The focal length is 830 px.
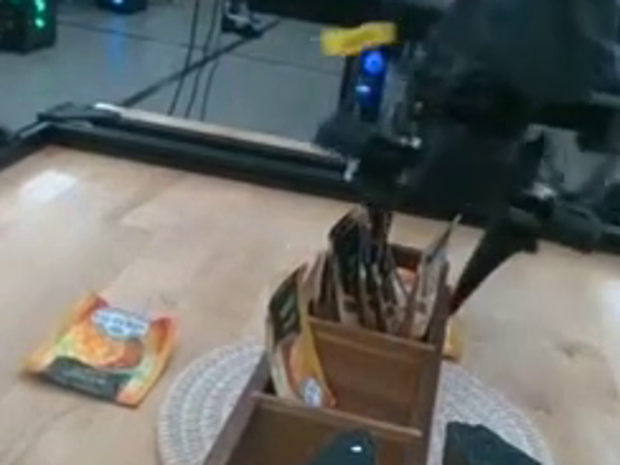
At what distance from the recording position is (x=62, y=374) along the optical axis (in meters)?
0.416

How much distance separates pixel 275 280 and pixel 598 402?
0.222m

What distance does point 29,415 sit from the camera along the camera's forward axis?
38.6cm

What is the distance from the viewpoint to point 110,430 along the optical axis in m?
0.385

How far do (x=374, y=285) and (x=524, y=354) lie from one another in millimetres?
152

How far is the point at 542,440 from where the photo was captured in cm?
42.6

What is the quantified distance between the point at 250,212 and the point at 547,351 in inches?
10.47

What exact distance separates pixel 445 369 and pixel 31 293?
25.2 cm

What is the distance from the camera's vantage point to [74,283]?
51.5 centimetres

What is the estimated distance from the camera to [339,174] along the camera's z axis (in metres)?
0.745

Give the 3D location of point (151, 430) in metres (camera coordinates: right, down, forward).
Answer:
(-0.076, 0.095, 0.389)

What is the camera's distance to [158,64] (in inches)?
163.77

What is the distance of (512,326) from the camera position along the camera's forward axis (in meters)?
0.547

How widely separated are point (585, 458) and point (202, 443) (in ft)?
0.655

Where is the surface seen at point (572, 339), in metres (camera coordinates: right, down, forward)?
(0.177, 0.072, 0.545)

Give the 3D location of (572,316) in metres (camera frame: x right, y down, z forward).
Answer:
(0.188, 0.060, 0.579)

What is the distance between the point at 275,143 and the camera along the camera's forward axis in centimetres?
79.2
